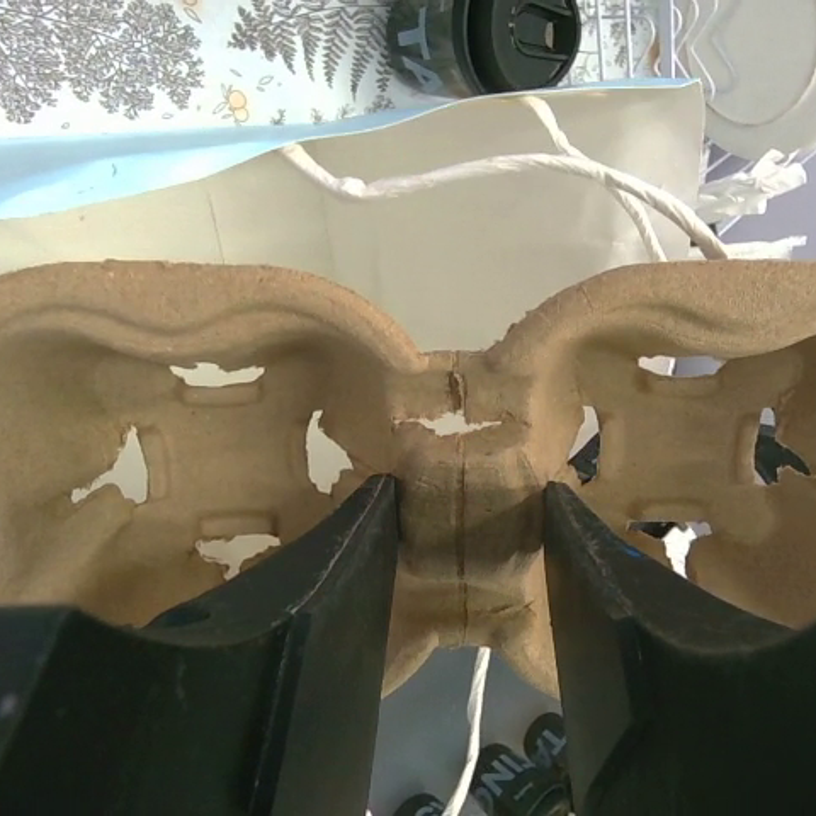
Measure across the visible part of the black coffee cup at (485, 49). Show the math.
Actual size ≈ 11.7 cm
Edge pixels: (390, 49), (578, 49)
Size in the image = 578 − 390 = 188 px
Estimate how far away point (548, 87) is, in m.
0.387
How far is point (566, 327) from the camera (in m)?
0.127
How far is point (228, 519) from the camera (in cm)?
16.5
